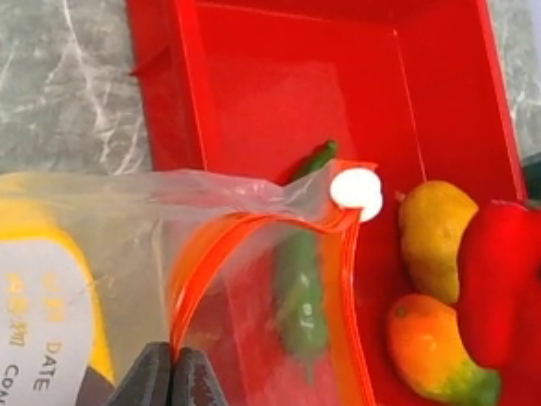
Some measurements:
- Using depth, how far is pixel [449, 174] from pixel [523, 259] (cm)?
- 24.5 cm
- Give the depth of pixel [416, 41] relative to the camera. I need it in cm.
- 60.8 cm
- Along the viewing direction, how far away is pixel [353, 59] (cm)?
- 58.2 cm
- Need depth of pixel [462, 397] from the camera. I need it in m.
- 0.507 m
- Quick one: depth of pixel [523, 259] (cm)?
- 35.1 cm
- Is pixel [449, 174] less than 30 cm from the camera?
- no
